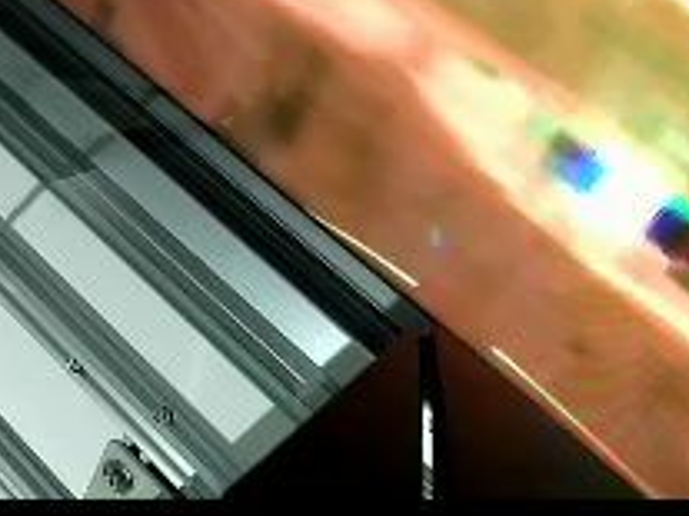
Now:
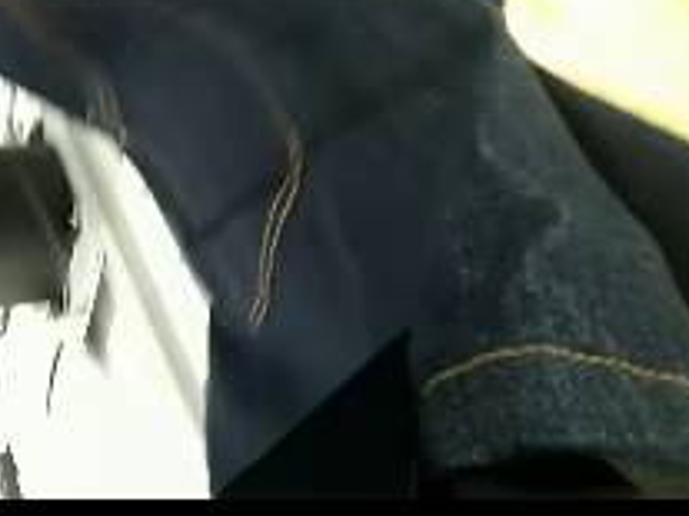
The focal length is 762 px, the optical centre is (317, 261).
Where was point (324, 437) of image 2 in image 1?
on the gripper
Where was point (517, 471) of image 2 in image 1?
on the gripper
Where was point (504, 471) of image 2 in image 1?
on the gripper
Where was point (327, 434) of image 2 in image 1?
on the gripper
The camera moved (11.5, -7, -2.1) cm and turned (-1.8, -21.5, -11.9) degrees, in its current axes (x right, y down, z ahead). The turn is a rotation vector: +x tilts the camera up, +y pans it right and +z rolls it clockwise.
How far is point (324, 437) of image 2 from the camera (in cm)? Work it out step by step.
In image 1: it moves with the camera, so can't triangulate
Depth by eye ≈ 11.2 cm
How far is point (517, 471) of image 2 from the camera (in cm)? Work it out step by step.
In image 1: it moves with the camera, so can't triangulate
Depth by eye ≈ 10.2 cm
